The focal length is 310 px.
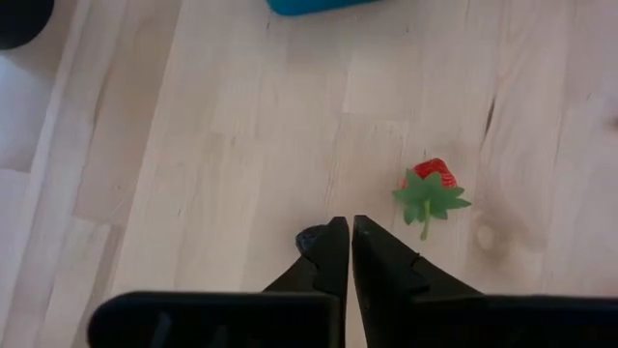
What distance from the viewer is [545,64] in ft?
0.642

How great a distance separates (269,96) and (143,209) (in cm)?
11.9

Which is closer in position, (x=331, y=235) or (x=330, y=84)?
(x=331, y=235)

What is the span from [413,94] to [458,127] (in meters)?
0.035

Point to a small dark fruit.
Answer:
[309, 237]

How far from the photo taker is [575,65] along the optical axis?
0.634 ft

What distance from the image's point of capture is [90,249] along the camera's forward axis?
221 mm

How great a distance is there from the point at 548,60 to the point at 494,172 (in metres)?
0.080

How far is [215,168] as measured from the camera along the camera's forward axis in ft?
0.708

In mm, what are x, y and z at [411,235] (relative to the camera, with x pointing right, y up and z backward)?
(62, -36, -194)

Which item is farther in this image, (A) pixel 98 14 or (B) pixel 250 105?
(A) pixel 98 14

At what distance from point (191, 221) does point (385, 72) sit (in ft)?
0.544

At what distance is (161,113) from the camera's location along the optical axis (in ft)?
0.742

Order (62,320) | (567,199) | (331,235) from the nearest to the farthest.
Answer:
(331,235) < (567,199) < (62,320)

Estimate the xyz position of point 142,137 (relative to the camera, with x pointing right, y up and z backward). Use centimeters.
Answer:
(-12.3, 2.9, -22.6)

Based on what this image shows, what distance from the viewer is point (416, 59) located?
20.6 centimetres

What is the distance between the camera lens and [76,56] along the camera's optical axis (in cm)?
24.2

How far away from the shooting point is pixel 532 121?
0.193 metres
